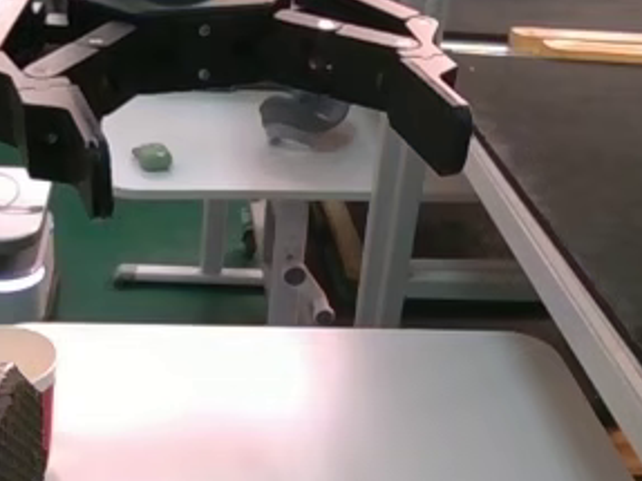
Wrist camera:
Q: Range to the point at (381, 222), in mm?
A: 1290 millimeters
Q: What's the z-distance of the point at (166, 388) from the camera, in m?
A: 0.892 meters
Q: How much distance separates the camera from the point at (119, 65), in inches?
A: 12.6 inches
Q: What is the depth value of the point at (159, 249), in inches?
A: 115.7 inches
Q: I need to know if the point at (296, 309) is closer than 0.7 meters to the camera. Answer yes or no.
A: No
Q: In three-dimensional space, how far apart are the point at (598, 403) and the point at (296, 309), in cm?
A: 79.0 centimeters
